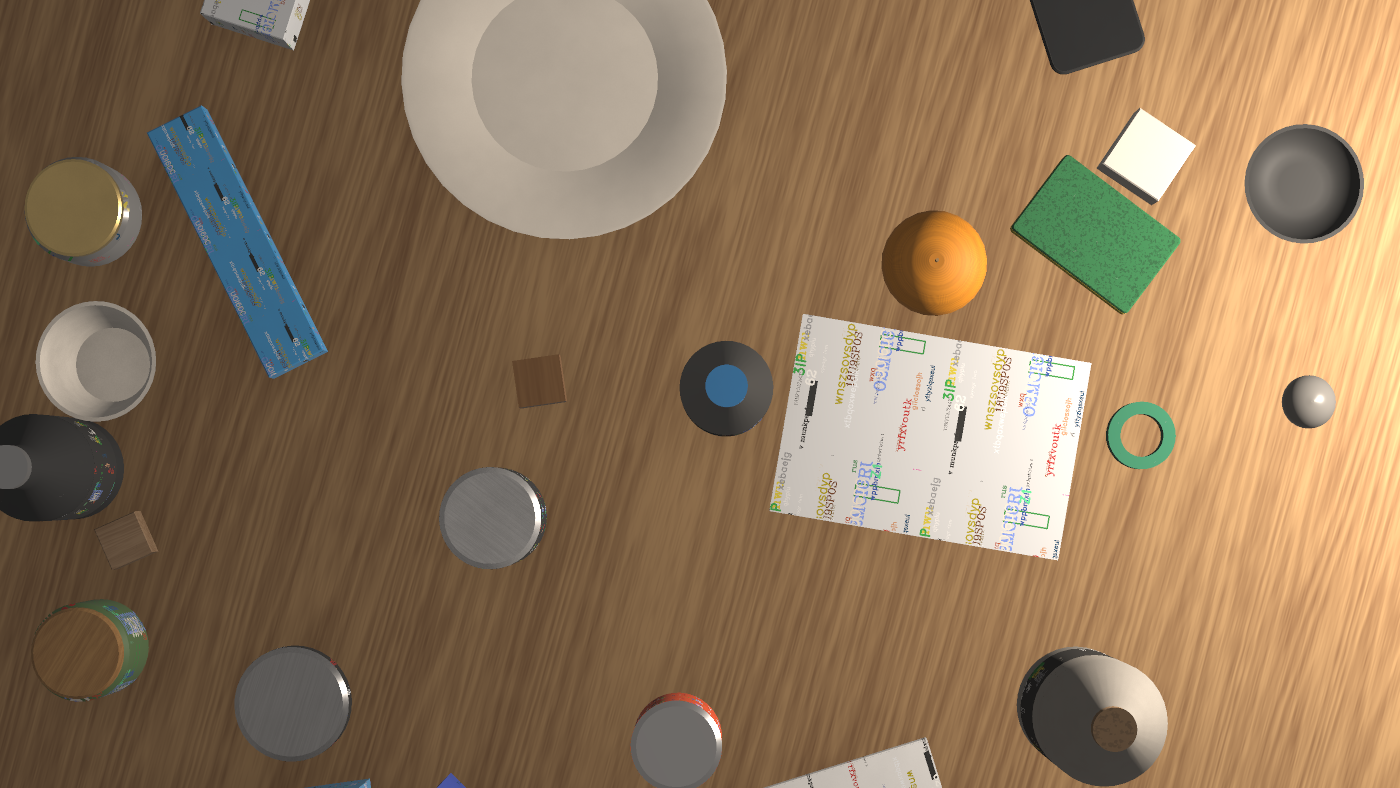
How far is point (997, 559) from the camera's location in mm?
3138

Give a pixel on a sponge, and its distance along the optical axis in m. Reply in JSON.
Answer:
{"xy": [1095, 234], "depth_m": 3.117}

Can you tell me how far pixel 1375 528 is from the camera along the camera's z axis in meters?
3.14

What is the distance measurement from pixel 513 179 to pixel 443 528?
28.2cm

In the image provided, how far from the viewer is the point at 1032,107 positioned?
3145 mm

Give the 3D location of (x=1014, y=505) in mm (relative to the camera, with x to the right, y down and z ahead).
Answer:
(234, 83, 3117)

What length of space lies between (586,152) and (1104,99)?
391mm

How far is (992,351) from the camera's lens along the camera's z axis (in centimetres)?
311.9

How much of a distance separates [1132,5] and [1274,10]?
108mm

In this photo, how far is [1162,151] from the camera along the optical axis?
10.152 ft

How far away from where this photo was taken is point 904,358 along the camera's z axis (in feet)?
10.23

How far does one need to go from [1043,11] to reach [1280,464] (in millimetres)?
383

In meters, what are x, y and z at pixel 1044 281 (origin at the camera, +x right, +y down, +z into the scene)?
(0.258, -0.084, 3.143)

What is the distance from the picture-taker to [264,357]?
10.189 feet

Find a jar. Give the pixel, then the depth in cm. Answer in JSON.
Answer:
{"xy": [89, 649], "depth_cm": 301.0}

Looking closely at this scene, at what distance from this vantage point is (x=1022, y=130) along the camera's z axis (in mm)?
3145
